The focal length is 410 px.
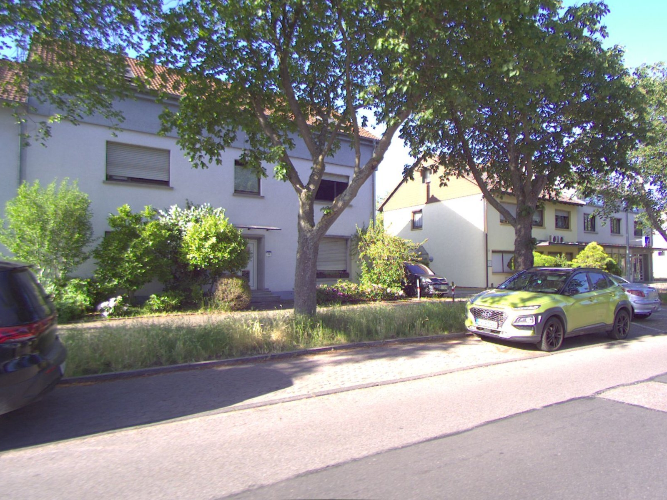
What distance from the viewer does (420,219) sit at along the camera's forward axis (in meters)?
29.1

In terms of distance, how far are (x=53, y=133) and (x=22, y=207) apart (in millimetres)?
3288

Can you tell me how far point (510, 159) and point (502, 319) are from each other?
6.53 m

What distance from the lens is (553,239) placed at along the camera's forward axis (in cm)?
2749

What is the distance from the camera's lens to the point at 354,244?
63.8 ft

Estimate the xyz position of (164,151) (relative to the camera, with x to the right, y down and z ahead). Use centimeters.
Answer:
(-617, -345, 1497)

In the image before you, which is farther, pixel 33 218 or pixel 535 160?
pixel 535 160

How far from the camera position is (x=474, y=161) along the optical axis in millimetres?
15488

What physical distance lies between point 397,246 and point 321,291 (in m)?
4.55

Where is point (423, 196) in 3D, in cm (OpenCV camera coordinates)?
(632, -360, 2876)

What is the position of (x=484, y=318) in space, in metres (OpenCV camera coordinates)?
(3.02, 1.32, 8.21)

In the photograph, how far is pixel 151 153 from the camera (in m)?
14.7

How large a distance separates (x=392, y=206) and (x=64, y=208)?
23560 millimetres

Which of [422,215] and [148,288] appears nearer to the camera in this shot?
[148,288]

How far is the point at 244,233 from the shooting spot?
1666 cm

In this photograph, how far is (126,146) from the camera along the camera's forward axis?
14.3m

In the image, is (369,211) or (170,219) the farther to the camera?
(369,211)

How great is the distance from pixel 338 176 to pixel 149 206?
28.6ft

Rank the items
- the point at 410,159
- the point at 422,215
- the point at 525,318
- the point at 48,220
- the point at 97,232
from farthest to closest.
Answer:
the point at 422,215 > the point at 97,232 > the point at 410,159 > the point at 48,220 > the point at 525,318

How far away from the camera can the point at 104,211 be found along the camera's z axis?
13715 mm

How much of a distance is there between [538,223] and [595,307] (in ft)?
71.3

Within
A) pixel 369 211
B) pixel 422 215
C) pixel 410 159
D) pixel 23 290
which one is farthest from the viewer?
pixel 422 215

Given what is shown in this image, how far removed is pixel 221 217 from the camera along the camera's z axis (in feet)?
43.2
